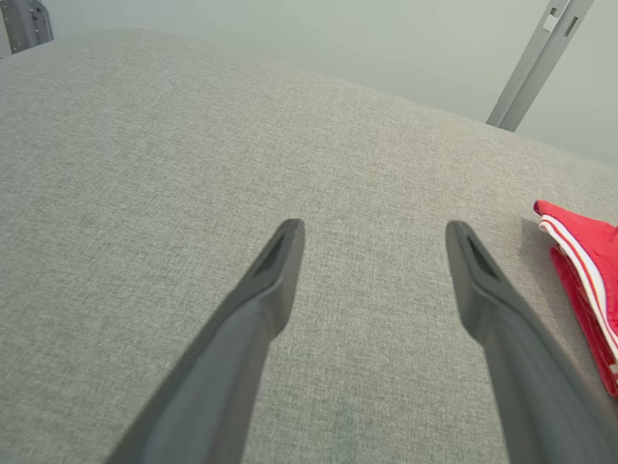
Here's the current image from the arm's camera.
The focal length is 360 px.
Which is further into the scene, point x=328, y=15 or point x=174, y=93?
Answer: Point x=328, y=15 is the more distant one.
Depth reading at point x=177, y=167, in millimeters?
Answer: The depth is 243 millimetres.
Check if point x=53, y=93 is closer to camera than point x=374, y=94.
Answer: yes
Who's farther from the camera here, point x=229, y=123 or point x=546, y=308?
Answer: Point x=229, y=123.
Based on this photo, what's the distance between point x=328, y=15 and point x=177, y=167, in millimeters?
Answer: About 556 millimetres.
